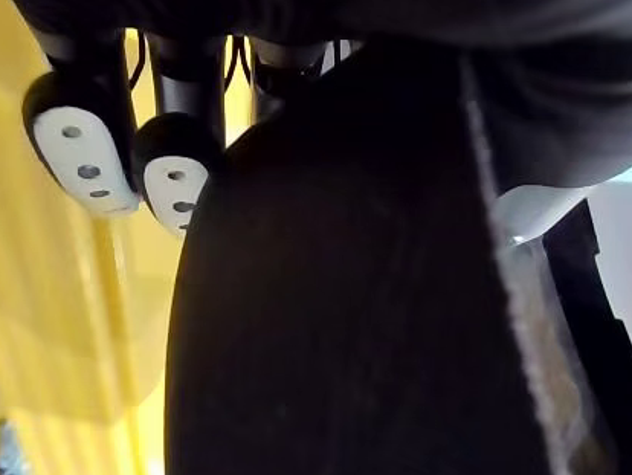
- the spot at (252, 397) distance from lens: 7.0 centimetres
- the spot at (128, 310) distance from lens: 16.2 centimetres
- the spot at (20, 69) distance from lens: 12.1 centimetres
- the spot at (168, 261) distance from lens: 17.3 centimetres
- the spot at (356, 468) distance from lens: 6.1 centimetres
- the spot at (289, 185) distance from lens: 7.4 centimetres
